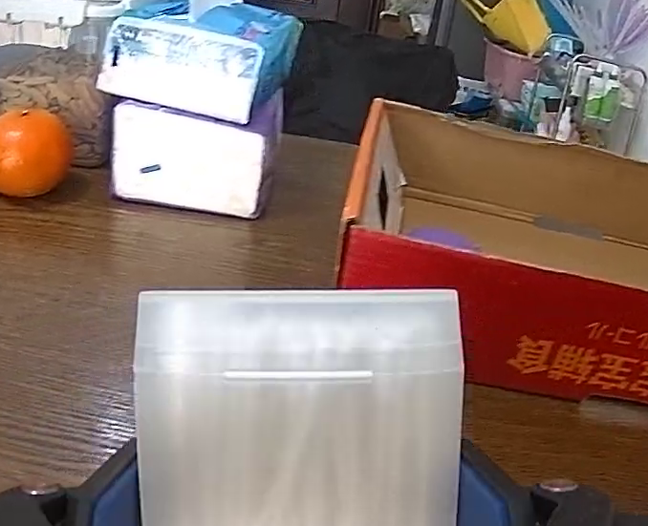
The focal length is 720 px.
Query: Which is closest to the camera between the spot at pixel (602, 23) and the spot at pixel (251, 371)?
Result: the spot at pixel (251, 371)
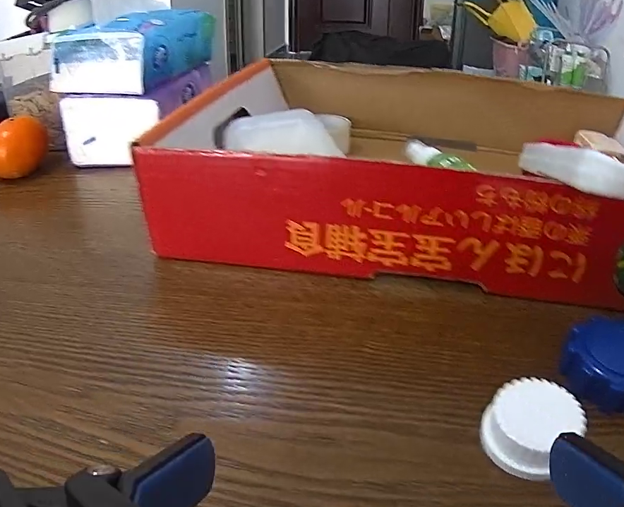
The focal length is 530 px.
Query: Which is closest to the camera between the spot at pixel (295, 42) and the spot at pixel (601, 159)?
Result: the spot at pixel (601, 159)
